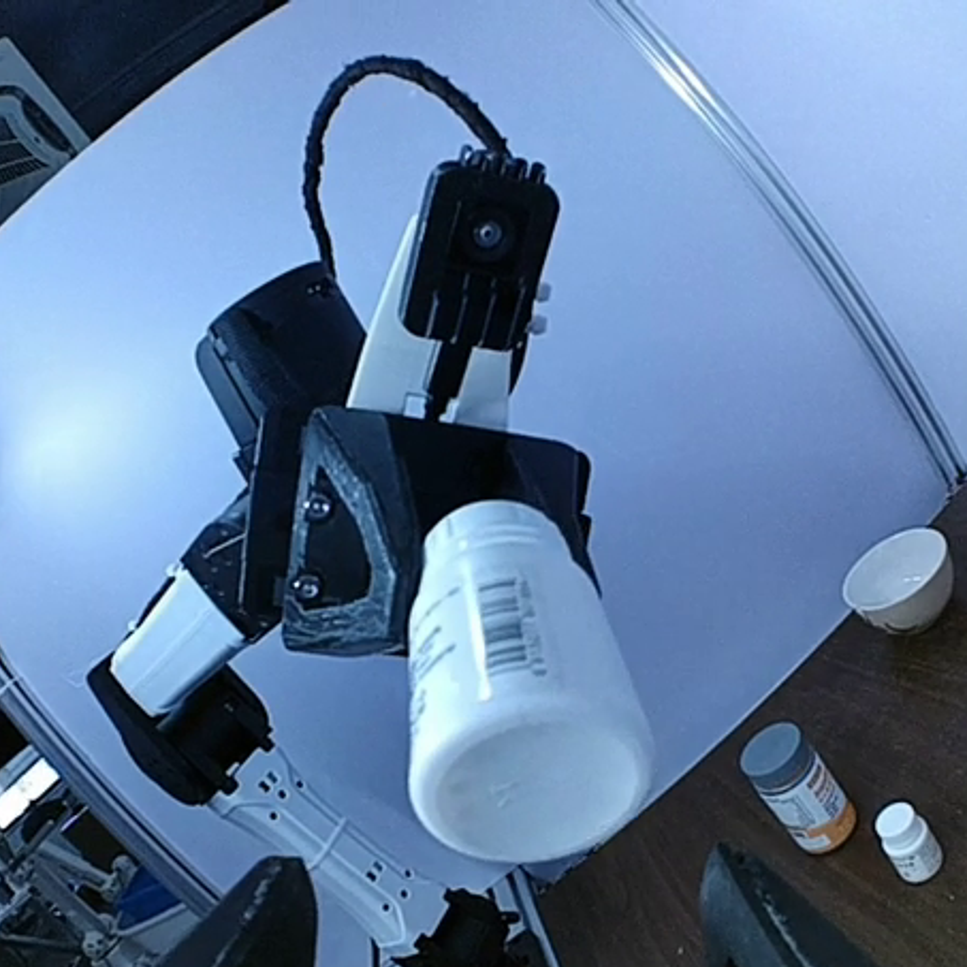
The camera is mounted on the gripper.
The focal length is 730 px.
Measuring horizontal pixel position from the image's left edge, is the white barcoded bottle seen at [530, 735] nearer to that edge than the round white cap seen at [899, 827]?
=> yes
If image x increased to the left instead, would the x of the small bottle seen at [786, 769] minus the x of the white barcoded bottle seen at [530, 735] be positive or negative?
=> negative
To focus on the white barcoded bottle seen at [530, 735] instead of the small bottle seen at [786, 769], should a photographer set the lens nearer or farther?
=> nearer
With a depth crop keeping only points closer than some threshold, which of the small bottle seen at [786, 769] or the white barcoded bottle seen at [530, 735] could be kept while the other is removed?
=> the white barcoded bottle
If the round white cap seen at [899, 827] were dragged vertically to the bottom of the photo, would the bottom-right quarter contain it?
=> yes
